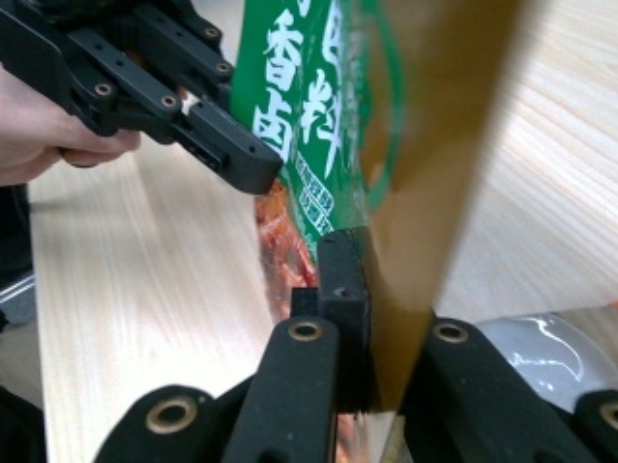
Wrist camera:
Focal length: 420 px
(1) how far the surface at (161, 53) from the surface at (408, 417)
Measure in millimeters.
Solution: approx. 180 mm
(2) What's the distance from my viewpoint to the surface at (105, 402), in millimeters?
Solution: approx. 232 mm
(3) Identify the one closer to the camera: the surface at (462, 373) or the surface at (107, 298).
Solution: the surface at (462, 373)
(4) For the surface at (408, 417) and the surface at (597, 76), which is farther from the camera?
Solution: the surface at (597, 76)
